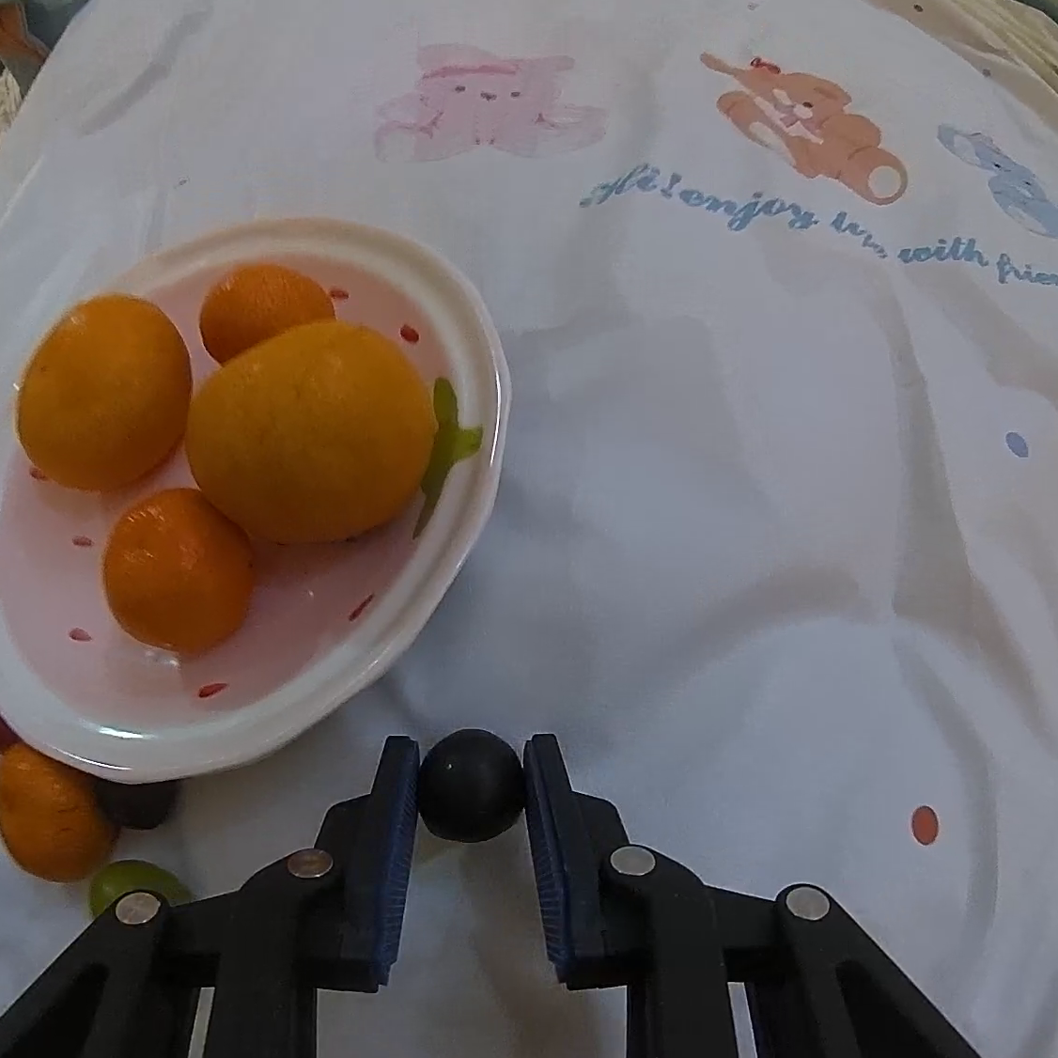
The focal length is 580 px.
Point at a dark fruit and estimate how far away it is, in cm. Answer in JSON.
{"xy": [471, 794], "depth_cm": 11.3}
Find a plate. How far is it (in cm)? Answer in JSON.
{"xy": [100, 701], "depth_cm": 14.1}
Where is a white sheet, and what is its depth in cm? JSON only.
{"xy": [857, 531], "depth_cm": 13.3}
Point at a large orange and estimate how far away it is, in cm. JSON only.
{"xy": [105, 391], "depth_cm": 13.3}
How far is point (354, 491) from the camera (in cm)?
12.7
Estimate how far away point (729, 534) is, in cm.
13.8
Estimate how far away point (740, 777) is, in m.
0.123
